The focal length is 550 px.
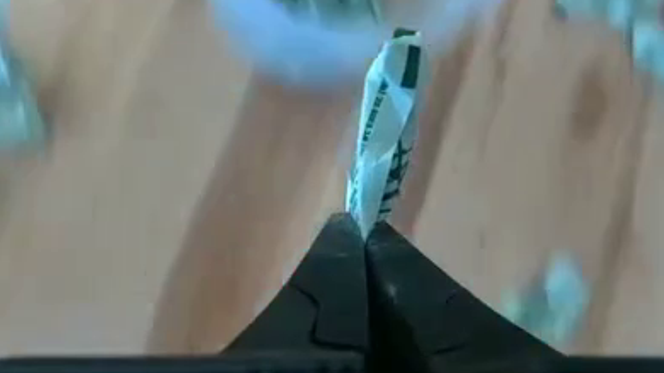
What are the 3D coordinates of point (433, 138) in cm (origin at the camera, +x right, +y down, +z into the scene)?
(4.5, -2.1, 24.6)

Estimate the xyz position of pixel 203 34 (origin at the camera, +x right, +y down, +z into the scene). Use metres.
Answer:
(-0.054, -0.064, 0.228)

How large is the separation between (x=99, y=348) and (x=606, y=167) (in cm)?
23.5

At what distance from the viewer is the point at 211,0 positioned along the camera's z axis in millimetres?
230

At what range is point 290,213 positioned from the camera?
8.96 inches

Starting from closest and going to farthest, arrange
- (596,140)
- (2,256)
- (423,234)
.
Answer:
(2,256) < (423,234) < (596,140)

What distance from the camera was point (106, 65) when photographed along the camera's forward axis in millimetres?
217

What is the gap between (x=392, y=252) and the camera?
9.2cm

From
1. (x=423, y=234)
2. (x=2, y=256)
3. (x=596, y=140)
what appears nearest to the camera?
(x=2, y=256)

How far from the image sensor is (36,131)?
206 mm

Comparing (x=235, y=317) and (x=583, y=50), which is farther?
(x=583, y=50)

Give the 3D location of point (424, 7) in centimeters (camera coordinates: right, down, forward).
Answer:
(4.3, -8.3, 25.3)

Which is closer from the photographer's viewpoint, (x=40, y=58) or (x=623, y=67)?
(x=40, y=58)

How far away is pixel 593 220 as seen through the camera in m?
0.260

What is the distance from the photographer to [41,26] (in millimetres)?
213

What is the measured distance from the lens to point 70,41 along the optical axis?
0.215 metres

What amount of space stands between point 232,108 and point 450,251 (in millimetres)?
111

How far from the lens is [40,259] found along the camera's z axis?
0.668 feet

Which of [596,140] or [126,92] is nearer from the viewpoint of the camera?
[126,92]

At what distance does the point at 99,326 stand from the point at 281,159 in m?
0.095

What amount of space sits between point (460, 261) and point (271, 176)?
0.089 metres

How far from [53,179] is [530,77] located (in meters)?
0.214
